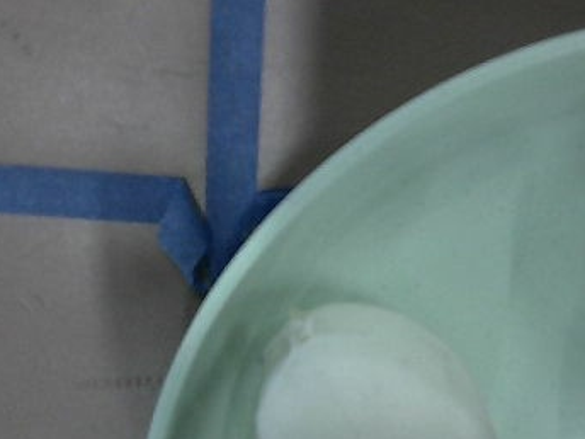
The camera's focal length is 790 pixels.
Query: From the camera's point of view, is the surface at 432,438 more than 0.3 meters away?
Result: Nope
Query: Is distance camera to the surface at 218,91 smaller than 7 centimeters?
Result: Nope
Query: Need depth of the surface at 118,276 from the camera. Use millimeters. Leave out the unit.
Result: 159
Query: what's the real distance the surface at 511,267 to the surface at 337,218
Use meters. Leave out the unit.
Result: 0.042
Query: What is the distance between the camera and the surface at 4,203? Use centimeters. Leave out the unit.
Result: 15.5
